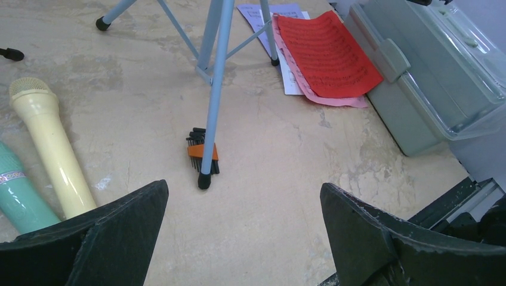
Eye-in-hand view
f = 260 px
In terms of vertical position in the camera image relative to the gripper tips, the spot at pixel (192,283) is further down.
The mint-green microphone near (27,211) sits 0.27 m from the camera.
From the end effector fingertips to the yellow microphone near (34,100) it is 0.34 m.
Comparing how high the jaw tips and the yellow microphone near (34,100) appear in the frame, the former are lower.
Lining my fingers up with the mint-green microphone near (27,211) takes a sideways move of 0.24 m left.
